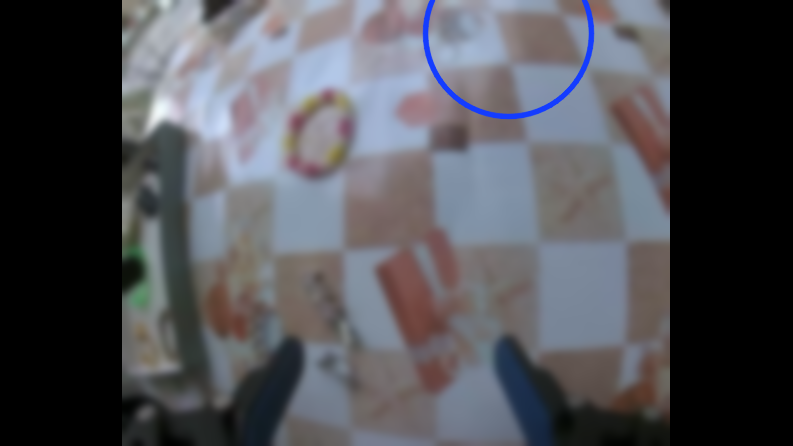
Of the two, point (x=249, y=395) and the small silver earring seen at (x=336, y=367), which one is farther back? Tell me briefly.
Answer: Farther: the small silver earring seen at (x=336, y=367)
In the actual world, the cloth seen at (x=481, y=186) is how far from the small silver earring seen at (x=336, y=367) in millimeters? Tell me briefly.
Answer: Around 160 millimeters.
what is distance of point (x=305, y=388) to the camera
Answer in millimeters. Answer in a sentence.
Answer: That's 194 millimeters.
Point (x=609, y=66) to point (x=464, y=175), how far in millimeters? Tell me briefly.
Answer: Around 160 millimeters.
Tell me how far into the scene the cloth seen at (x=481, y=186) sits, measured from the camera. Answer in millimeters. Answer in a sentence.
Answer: The camera is 181 millimeters from the cloth seen at (x=481, y=186).
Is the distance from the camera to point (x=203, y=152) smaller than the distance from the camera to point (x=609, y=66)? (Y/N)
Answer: N
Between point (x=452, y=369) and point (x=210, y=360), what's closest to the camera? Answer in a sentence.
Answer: The closer one is point (x=452, y=369).
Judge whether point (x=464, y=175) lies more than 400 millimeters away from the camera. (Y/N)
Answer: N
